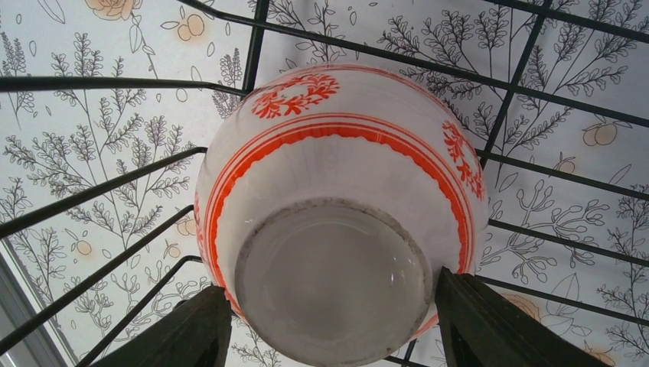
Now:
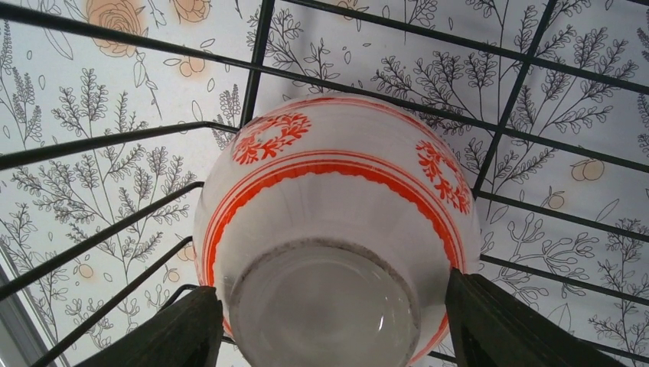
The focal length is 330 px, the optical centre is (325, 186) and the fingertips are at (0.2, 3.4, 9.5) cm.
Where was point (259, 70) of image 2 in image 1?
[262, 28]
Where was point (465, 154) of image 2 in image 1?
[474, 120]
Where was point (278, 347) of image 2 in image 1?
[281, 307]
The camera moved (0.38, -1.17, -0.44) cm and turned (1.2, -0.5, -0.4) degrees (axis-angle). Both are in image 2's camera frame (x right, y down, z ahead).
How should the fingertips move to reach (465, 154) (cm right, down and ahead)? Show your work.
In image 1: (474, 120)
Lens distortion: small
With the camera's turn undone = (474, 120) rotated by (-1.2, 0.5, 0.4) degrees = (477, 128)
Shift in y = 128 - 154 = -26 px
Pixels from centre = 128 - 186 = -58 px
Depth = (focal length * move down - pixels from centre * move ahead) / shift = (330 * (-1.17) - (-58) * (-0.44)) / (-26) = (-386.1 - 25.52) / (-26) = -411.62 / (-26) = 15.8 cm
Right of the camera = (x - centre x) * depth / focal length = (465 - 325) * 15.8 / 330 = 6.7 cm
Down from the camera = (y - centre y) * depth / focal length = (154 - 186) * 15.8 / 330 = -1.5 cm
Offset = (right, down, depth) - fingertips = (6.7, -1.5, 15.8) - (0.2, 3.4, 9.5) = (6.5, -4.9, 6.3) cm
Is that point where the fingertips would close? no
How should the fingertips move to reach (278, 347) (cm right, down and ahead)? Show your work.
In image 1: (281, 307)
Lens distortion: small
With the camera's turn undone = (281, 307) rotated by (-1.2, 0.5, 0.4) degrees = (283, 314)
Shift in y = 314 - 347 = -33 px
Pixels from centre = 314 - 186 = 128 px
Depth = (focal length * move down - pixels from centre * move ahead) / shift = (330 * (-1.17) - 128 * (-0.44)) / (-33) = (-386.1 - (-56.32)) / (-33) = -329.78 / (-33) = 10.0 cm
Right of the camera = (x - centre x) * depth / focal length = (278 - 325) * 10.0 / 330 = -1.4 cm
Down from the camera = (y - centre y) * depth / focal length = (347 - 186) * 10.0 / 330 = 4.9 cm
Offset = (right, down, depth) - fingertips = (-1.4, 4.9, 10.0) - (0.2, 3.4, 9.5) = (-1.6, 1.5, 0.5) cm
Is that point where the fingertips would close? maybe
